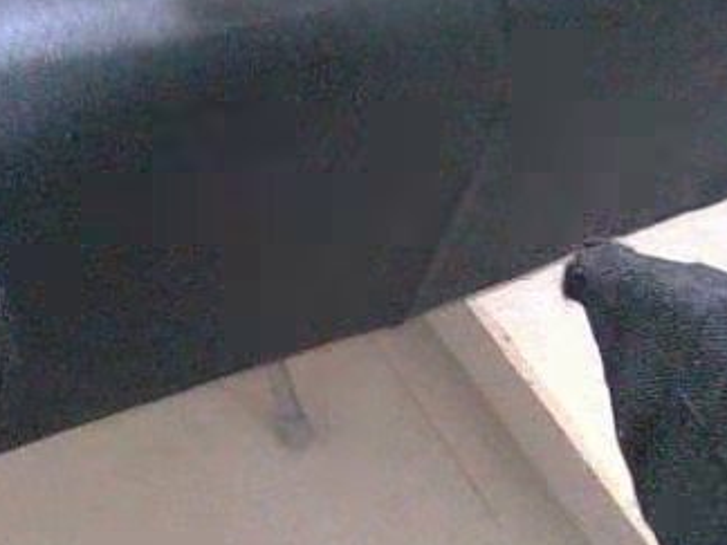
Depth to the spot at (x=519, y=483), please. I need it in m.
Roughly 0.931 m from the viewpoint.

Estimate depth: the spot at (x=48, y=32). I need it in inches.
About 7.0 in from the camera.

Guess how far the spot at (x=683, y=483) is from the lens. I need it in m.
Depth: 0.088 m.

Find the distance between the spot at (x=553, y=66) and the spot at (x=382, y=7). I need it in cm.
Roughly 7.1 cm.

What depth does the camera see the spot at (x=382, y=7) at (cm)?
Roughly 22.4 cm.

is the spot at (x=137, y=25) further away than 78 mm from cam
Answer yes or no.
Yes.

